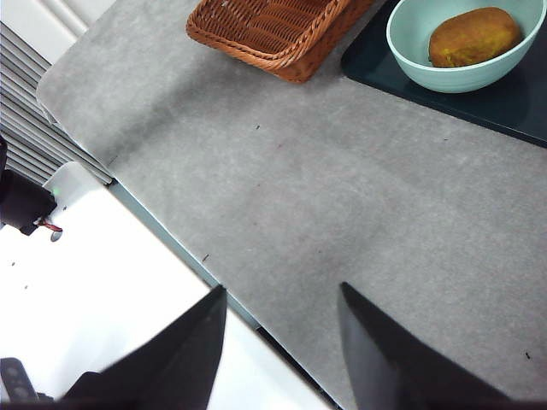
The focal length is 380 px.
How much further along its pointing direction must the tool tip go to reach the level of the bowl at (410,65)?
23.5 centimeters.

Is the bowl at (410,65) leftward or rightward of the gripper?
Right.

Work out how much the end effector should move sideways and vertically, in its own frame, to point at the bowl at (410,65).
10.7 centimeters right and 6.3 centimeters up.

